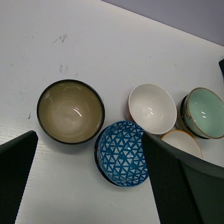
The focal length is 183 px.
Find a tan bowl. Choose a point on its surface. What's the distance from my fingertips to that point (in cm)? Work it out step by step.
Where the fingertips would meet: pixel (88, 134), depth ≈ 14.9 cm
Tan bowl: pixel (70, 111), depth ≈ 37.8 cm
Forward = object depth - fingertip depth = 37.8 - 14.9 = 22.9 cm
Right of the fingertips ≈ -4.6 cm
Down from the fingertips ≈ -2.2 cm
Distance = sqrt(forward^2 + right^2 + down^2) = sqrt(22.9^2 + (-4.6)^2 + (-2.2)^2) = 23.5 cm
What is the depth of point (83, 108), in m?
0.376
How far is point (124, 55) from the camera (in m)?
0.485
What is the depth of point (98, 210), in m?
0.351
